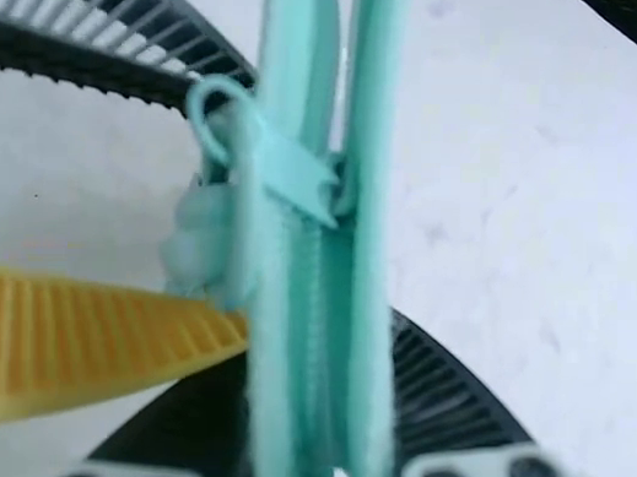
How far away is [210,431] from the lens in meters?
0.09

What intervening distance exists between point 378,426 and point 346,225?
3.5 cm

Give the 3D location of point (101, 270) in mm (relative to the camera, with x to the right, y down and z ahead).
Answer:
(-101, 15, 266)

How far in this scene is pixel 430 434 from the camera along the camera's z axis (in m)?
0.09

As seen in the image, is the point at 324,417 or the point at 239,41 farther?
the point at 239,41

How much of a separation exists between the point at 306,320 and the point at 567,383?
24.4 centimetres

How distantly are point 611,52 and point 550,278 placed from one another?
21.3 cm

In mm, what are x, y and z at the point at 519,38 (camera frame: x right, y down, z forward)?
(148, -147, 396)

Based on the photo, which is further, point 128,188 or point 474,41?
point 474,41

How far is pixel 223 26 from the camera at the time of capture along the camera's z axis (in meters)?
0.34

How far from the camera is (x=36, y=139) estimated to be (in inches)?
11.25

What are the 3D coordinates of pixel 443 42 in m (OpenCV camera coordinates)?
(0.087, -0.137, 0.377)

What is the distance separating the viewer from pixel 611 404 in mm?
292

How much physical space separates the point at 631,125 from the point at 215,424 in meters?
0.39

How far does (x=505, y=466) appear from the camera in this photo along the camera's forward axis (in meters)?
0.08

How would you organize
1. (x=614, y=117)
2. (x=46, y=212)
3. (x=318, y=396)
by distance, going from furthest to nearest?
(x=614, y=117) > (x=46, y=212) > (x=318, y=396)

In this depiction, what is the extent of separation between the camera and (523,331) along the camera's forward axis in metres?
0.30

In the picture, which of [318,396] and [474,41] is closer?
[318,396]

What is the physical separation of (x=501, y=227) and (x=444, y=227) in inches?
1.46

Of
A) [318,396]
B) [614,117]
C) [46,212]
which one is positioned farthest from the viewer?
[614,117]

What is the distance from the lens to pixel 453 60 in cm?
37.2

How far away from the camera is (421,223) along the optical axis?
0.31 metres

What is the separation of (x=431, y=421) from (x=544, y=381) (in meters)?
0.23
